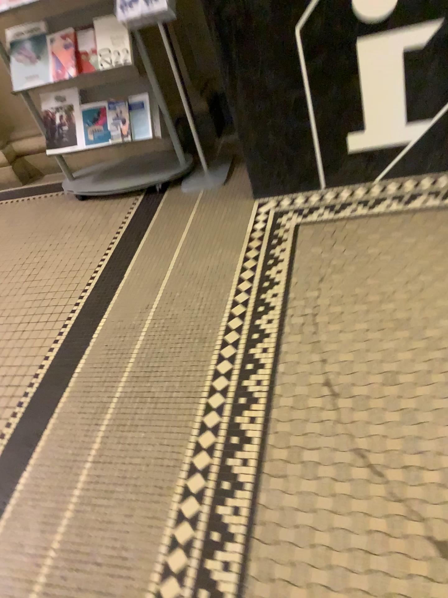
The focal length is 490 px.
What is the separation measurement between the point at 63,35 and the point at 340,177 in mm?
1381

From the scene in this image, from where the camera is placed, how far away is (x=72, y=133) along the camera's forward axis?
7.99 ft

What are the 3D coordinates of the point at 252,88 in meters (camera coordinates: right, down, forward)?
(0.11, -0.77, 1.85)

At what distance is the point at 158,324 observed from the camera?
1758 mm

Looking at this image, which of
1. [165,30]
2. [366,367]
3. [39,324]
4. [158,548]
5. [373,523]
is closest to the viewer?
[373,523]

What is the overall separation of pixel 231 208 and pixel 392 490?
138cm

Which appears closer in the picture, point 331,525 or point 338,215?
point 331,525

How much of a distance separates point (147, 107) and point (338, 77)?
96 cm

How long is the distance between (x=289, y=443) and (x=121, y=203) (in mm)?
1648

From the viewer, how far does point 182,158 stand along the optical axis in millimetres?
2520

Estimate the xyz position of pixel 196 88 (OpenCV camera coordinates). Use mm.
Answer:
(-148, -1124, 2721)

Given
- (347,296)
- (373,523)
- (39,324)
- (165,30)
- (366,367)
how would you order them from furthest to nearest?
1. (165,30)
2. (39,324)
3. (347,296)
4. (366,367)
5. (373,523)

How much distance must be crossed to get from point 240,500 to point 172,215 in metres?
1.39

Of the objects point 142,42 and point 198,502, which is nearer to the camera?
point 198,502

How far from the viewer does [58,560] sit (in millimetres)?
1229

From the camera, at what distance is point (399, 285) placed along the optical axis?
1.54m

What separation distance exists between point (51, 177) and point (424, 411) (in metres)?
2.47

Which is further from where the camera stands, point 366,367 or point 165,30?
point 165,30

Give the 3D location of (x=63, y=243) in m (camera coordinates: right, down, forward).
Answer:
(-0.78, -0.24, 2.39)

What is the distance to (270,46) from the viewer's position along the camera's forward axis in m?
1.74

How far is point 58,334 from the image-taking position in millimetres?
1881

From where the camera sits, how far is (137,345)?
1.71 meters

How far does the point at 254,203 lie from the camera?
213 centimetres
